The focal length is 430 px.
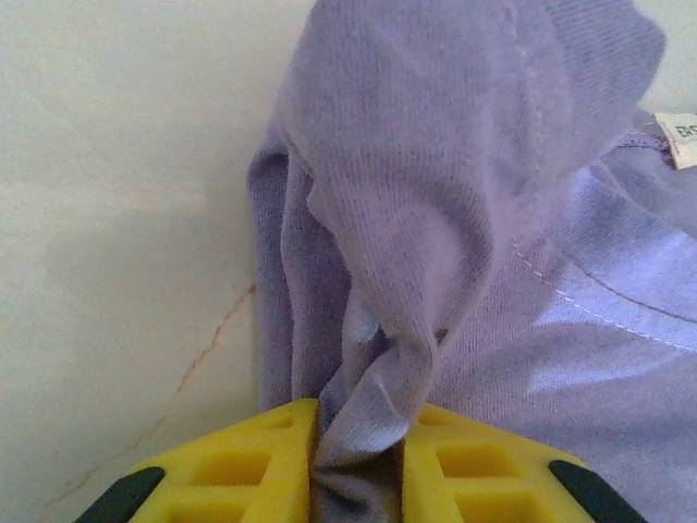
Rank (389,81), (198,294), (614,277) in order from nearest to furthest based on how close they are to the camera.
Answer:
1. (389,81)
2. (198,294)
3. (614,277)

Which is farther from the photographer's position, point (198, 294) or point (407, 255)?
point (198, 294)

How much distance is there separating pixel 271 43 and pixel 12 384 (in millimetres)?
87

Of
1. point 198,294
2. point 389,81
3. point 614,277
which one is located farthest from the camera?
point 614,277

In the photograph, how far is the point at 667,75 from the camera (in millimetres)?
158

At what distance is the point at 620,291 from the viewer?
13.8 cm

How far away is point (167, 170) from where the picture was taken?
88 millimetres

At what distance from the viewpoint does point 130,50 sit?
85 millimetres

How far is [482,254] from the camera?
0.077m

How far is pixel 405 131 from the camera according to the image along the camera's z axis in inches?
2.61

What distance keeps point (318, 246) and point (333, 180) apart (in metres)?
0.029

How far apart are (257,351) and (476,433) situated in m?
0.049

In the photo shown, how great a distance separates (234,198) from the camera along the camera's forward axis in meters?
0.094

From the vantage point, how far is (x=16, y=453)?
7.8 centimetres

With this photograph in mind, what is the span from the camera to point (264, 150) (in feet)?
0.307

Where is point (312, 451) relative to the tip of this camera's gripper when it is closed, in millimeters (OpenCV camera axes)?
(-8, 0, -15)

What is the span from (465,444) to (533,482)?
0.013m

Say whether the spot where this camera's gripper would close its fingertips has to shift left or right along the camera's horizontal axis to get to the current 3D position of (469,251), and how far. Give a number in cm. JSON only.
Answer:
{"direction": "right", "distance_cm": 2.0}

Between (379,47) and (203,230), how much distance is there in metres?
0.051

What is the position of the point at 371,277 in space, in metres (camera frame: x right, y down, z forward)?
(0.004, 0.003, 0.068)

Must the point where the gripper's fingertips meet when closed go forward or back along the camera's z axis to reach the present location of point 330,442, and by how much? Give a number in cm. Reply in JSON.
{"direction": "back", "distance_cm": 2.2}

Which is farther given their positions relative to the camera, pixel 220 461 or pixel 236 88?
pixel 236 88

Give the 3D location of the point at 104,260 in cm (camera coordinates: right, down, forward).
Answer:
(-4.8, 0.0, 8.3)

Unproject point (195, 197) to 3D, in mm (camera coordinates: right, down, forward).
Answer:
(-32, -13, 90)

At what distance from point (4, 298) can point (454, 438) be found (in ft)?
0.275

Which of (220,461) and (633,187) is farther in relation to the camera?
(633,187)

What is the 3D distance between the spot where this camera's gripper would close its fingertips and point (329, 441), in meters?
0.023
